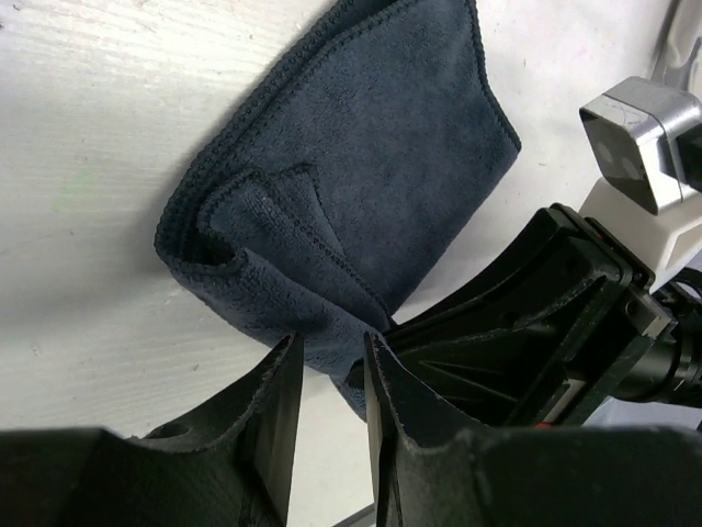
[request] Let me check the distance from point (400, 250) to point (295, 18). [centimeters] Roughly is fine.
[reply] They're about 13 cm apart.
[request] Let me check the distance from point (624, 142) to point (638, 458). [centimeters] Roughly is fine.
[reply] They're about 15 cm apart.
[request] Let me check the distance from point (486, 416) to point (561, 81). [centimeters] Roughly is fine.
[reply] They're about 24 cm apart.
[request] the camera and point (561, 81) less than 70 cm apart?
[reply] yes
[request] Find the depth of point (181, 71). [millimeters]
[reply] Maybe 149 mm.
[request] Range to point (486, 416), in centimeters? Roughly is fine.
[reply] Estimated at 20 cm.
